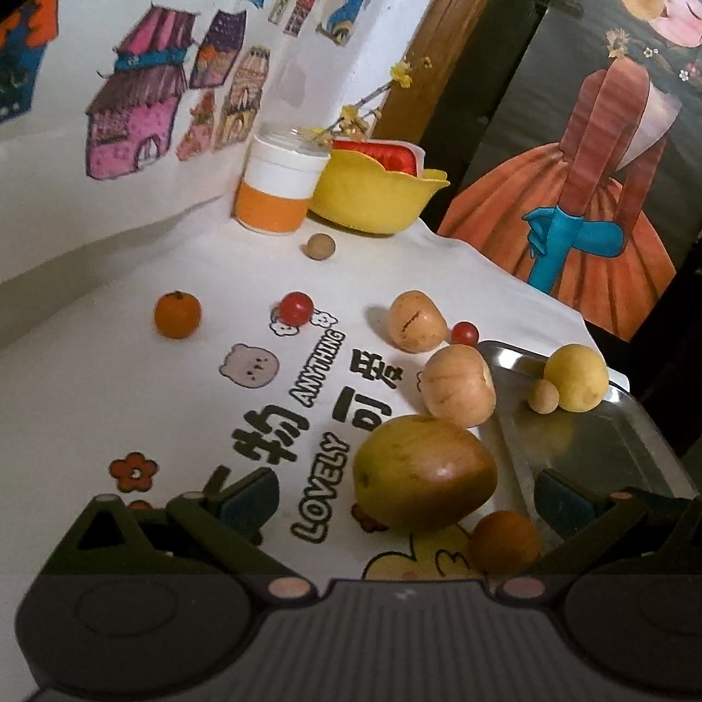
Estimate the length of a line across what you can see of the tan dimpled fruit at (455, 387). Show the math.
Actual size ≈ 4.4 cm
Edges: (421, 396), (491, 378)
Size in the image = √((491 - 421)² + (396 - 378)²) = 72 px
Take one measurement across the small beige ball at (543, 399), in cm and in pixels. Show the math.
Actual size ≈ 2.6 cm
Edges: (536, 413), (552, 384)
Size in the image = √((552 - 536)² + (413 - 384)²) = 33 px
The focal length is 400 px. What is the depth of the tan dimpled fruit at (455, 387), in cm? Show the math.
Depth = focal length × actual size / size in the image = 400 × 4.4 / 72 = 24.4 cm
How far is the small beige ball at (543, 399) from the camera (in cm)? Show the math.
Depth = focal length × actual size / size in the image = 400 × 2.6 / 33 = 31.5 cm
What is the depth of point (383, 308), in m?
0.35
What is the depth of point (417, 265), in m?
0.47
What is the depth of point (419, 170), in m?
0.44
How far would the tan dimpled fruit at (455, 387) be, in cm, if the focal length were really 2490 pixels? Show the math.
Depth = focal length × actual size / size in the image = 2490 × 4.4 / 72 = 152.2 cm
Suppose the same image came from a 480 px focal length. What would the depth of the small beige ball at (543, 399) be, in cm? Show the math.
Depth = focal length × actual size / size in the image = 480 × 2.6 / 33 = 37.8 cm
